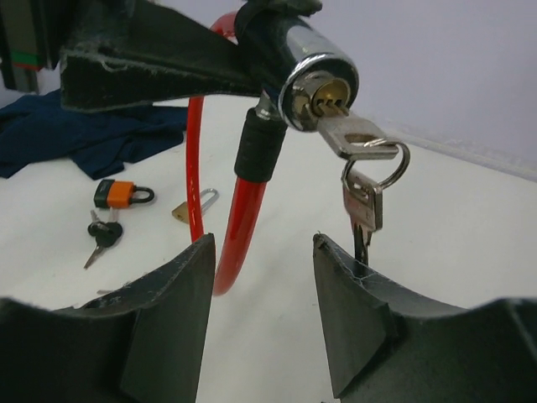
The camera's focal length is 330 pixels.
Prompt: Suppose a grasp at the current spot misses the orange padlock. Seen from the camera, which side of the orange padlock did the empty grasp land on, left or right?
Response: right

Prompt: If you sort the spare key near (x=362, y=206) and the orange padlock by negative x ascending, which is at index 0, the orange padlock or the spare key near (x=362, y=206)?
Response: the spare key

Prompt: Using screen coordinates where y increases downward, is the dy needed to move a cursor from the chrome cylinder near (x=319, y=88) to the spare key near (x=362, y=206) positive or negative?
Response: positive

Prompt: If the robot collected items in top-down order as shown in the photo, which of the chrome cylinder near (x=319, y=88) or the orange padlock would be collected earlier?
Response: the chrome cylinder

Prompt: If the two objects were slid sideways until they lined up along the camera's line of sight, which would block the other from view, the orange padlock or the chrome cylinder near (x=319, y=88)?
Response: the chrome cylinder

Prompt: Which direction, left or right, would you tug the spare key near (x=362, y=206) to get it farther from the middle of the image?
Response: right

